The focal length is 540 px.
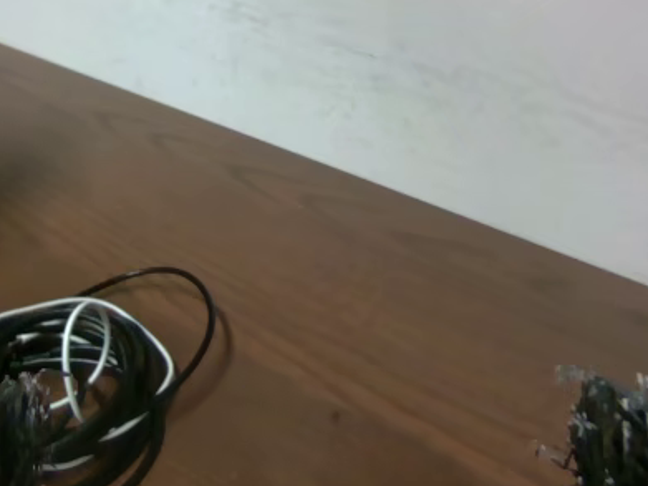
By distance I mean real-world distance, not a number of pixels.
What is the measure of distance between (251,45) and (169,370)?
0.454m

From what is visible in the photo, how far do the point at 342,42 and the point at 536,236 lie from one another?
302mm

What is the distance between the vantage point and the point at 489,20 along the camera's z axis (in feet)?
1.752

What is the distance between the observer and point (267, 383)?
335mm

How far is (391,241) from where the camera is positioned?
0.533 m

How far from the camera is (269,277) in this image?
1.418 ft

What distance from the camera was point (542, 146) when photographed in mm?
560

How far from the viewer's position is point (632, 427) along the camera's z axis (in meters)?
0.082

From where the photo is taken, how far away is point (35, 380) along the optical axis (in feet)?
0.938

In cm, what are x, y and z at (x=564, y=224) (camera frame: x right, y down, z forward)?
(25.4, -1.9, 58.4)

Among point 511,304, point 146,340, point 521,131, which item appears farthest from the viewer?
point 521,131

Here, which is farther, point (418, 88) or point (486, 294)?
point (418, 88)

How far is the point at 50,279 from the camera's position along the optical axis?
14.49 inches

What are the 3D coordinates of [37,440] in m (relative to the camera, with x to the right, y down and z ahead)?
(-0.050, 0.035, 0.091)

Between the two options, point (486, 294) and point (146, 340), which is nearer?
point (146, 340)

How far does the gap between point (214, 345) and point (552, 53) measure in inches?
16.55

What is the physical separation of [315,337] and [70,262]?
0.190 meters

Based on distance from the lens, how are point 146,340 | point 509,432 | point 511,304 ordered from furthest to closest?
point 511,304 → point 509,432 → point 146,340

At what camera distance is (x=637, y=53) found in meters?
0.500

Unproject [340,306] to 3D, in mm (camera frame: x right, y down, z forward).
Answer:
(12, 49, 421)

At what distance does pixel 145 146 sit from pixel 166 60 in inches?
6.54

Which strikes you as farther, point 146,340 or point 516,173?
point 516,173

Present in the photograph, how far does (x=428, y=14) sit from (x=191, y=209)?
12.29 inches
